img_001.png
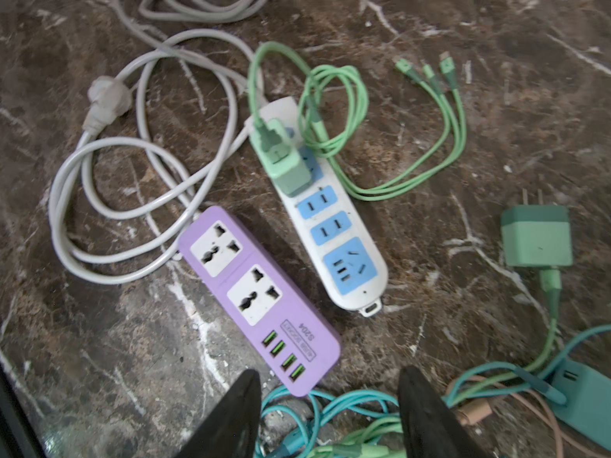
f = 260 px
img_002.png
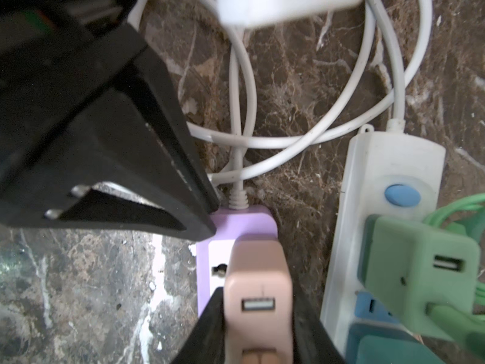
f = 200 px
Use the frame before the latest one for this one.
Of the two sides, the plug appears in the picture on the right.
